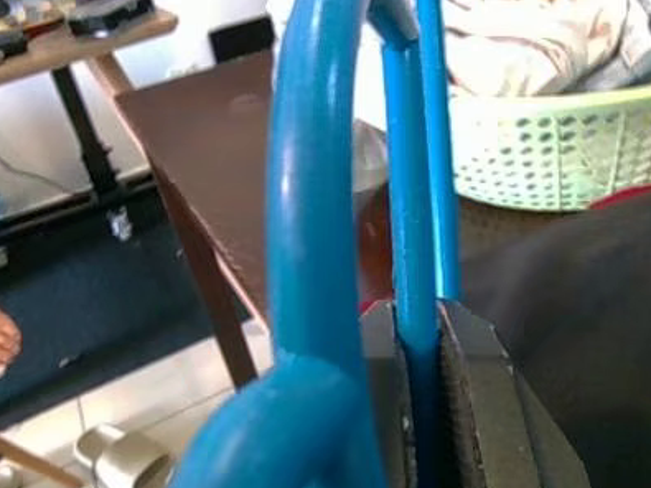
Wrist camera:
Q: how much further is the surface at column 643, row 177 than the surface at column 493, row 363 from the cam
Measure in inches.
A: Approx. 9.5 inches
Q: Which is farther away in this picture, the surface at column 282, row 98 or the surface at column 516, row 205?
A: The surface at column 516, row 205
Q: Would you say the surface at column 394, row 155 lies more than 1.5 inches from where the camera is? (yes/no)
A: Yes
